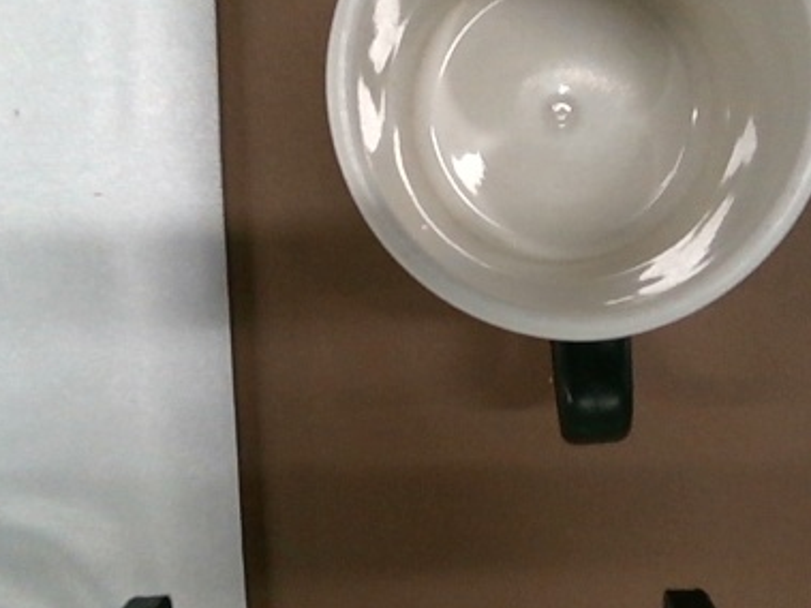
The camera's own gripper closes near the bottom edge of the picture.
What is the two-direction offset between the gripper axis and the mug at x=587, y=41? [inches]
right: 1.7 inches, up: 4.9 inches
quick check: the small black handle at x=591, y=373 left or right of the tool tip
right
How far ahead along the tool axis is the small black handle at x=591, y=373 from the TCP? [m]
0.032 meters
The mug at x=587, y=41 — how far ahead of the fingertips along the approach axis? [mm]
85 millimeters
